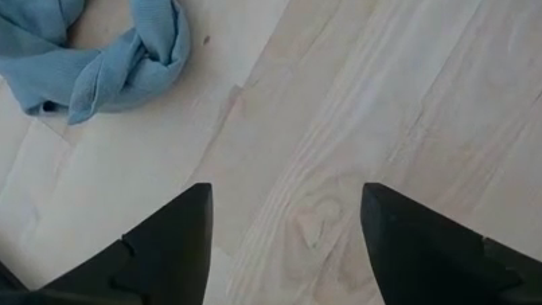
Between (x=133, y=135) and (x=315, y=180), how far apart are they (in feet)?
0.416

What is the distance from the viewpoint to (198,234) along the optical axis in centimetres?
8.7

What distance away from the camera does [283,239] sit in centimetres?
25.6

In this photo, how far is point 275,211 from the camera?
257mm

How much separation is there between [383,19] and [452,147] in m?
0.077

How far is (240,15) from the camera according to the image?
26.3cm

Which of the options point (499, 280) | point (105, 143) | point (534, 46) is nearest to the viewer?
point (499, 280)

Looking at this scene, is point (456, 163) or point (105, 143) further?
point (105, 143)

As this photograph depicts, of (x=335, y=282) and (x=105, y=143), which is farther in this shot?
(x=105, y=143)

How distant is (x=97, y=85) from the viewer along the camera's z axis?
0.235 metres

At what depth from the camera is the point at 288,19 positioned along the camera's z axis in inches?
9.95

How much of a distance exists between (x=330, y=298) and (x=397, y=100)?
0.378ft

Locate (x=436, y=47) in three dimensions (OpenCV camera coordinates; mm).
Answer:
(86, -55, 227)

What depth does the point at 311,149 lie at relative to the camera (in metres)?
0.250

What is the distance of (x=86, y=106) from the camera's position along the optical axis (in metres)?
0.232

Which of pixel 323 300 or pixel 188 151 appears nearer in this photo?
pixel 323 300

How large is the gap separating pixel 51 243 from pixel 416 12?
11.33 inches

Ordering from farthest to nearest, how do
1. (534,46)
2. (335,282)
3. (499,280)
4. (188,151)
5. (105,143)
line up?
(105,143), (188,151), (335,282), (534,46), (499,280)

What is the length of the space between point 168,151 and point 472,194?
178 millimetres

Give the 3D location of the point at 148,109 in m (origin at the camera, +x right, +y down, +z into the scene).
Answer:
(-0.081, -0.029, 0.285)

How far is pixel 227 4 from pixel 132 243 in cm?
22.1

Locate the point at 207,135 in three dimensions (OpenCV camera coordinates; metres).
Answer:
(-0.040, -0.011, 0.271)

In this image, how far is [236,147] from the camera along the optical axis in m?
0.265
